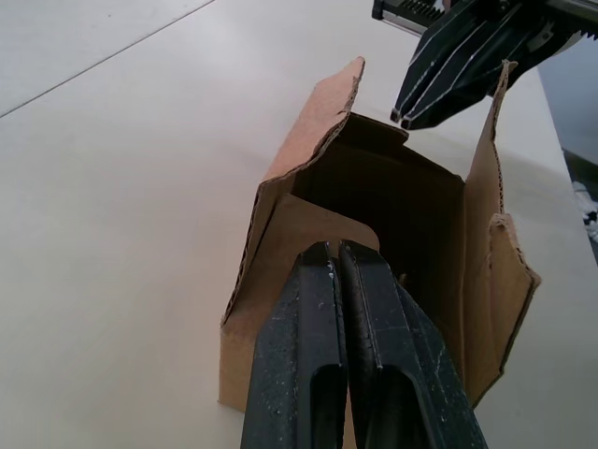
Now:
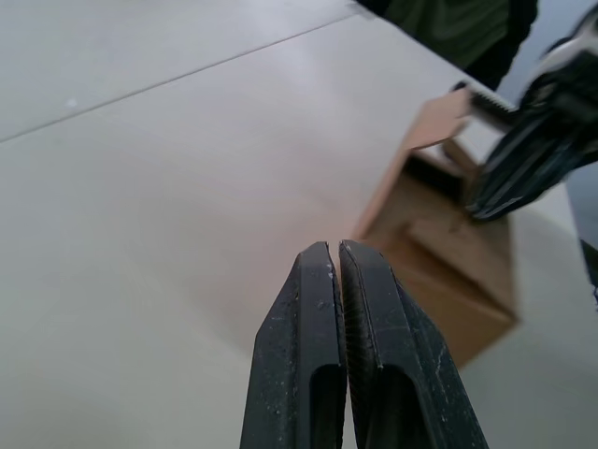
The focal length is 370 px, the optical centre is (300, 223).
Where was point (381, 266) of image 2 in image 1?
on the gripper
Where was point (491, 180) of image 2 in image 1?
moved
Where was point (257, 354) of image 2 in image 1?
on the gripper
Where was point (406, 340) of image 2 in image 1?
on the gripper
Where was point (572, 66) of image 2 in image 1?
out of view
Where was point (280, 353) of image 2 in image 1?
on the gripper
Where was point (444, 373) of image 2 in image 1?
on the gripper
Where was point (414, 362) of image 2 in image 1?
on the gripper
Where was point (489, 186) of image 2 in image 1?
moved
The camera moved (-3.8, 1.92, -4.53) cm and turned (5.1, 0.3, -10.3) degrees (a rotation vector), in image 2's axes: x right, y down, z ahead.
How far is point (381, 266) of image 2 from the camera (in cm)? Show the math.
In image 1: it moves with the camera, so can't triangulate
Depth ≈ 7.6 cm
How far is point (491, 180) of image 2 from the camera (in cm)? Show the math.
In image 1: it moved, so can't triangulate
Depth ≈ 16.7 cm
